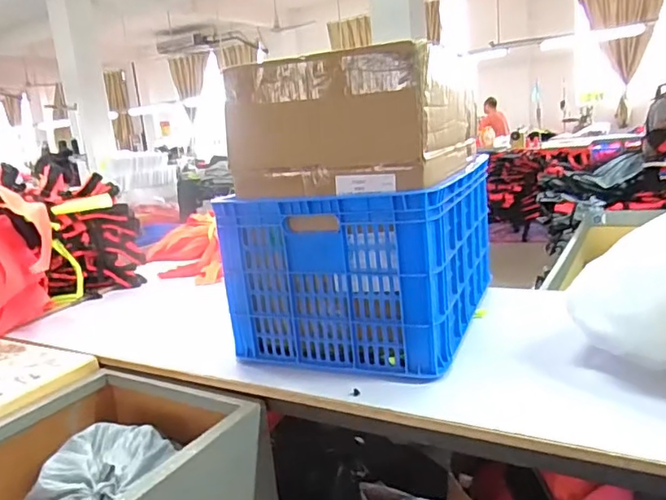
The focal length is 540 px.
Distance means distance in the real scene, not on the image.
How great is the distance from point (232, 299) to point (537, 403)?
57.0 cm

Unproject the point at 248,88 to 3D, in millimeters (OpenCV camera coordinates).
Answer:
(-144, -275, 914)

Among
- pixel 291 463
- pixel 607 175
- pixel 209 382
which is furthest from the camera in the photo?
pixel 607 175

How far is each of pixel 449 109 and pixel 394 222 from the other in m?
0.263

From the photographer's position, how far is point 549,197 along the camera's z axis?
92.25 inches

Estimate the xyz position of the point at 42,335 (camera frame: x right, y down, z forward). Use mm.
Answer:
(-689, 201, 1262)

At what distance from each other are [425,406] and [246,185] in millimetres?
554

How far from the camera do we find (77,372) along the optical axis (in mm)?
1057

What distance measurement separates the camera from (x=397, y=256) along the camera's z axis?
84.3cm

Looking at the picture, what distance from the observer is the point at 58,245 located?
1.449m

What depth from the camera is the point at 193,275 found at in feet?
5.449

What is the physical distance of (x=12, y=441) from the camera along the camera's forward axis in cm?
96.4

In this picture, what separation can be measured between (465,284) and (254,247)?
0.415 meters

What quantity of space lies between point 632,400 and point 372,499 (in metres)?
0.654

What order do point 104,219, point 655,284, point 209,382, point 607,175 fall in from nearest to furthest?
point 655,284 → point 209,382 → point 104,219 → point 607,175

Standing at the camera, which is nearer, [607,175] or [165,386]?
[165,386]

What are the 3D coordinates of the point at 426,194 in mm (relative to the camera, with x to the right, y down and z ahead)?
(138, -83, 800)

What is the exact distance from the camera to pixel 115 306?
1.442m

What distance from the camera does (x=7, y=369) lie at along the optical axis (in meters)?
1.078

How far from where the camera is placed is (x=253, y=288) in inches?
38.14

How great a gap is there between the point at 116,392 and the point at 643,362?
0.962 m

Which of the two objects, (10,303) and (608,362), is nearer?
(608,362)
